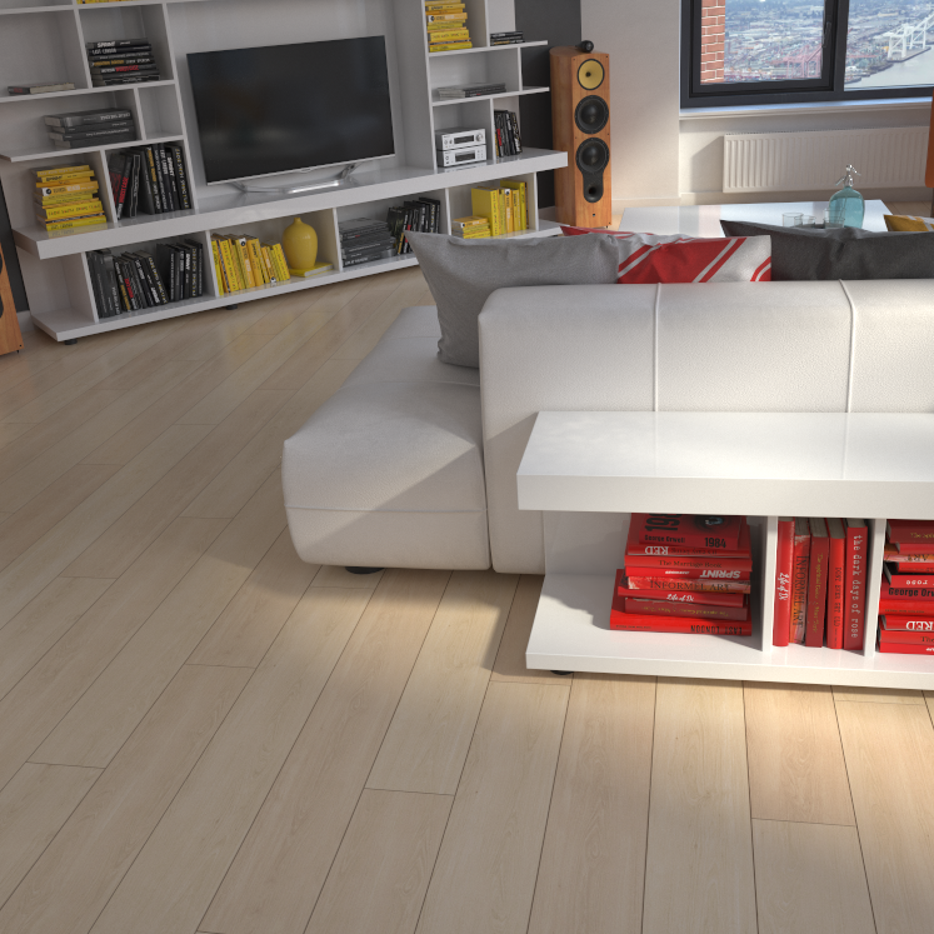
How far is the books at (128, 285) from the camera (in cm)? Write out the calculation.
Opposite edges: (120, 255), (134, 309)
Actual span ≈ 27.5 cm
Apparent span = √((134 - 120)² + (309 - 255)²) = 56 px
Focal length ≈ 1110 px
Depth = focal length × actual span / apparent span = 1110 × 27.5 / 56 = 545.1 cm
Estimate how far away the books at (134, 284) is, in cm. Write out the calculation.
Opposite edges: (122, 252), (144, 308)
Actual span ≈ 28.9 cm
Apparent span = √((144 - 122)² + (308 - 252)²) = 60 px
Depth = focal length × actual span / apparent span = 1110 × 28.9 / 60 = 534.6 cm
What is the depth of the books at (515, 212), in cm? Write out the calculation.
Opposite edges: (511, 188), (518, 229)
Actual span ≈ 24.3 cm
Apparent span = √((518 - 511)² + (229 - 188)²) = 42 px
Depth = focal length × actual span / apparent span = 1110 × 24.3 / 42 = 642.2 cm
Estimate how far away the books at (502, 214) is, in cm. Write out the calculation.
Opposite edges: (501, 189), (503, 234)
Actual span ≈ 26.0 cm
Apparent span = √((503 - 501)² + (234 - 189)²) = 45 px
Depth = focal length × actual span / apparent span = 1110 × 26.0 / 45 = 641.3 cm
